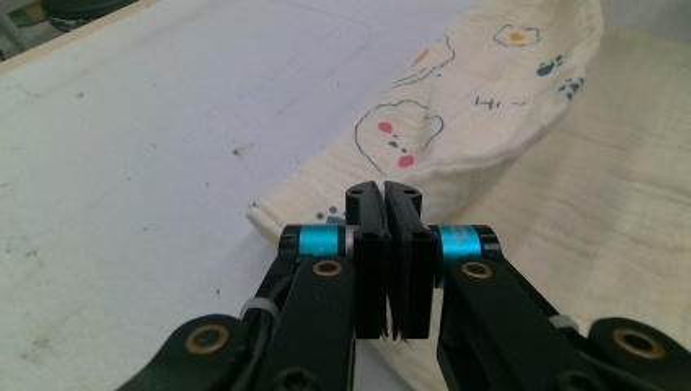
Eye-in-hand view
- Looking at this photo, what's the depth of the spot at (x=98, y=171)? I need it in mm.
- 214 mm
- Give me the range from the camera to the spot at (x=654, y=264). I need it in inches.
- 5.9 in
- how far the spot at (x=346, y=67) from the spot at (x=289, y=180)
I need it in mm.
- 117 mm
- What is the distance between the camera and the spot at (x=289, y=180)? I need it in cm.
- 19.0 cm
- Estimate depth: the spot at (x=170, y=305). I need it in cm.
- 15.6 cm
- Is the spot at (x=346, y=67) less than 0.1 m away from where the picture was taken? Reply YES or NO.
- NO
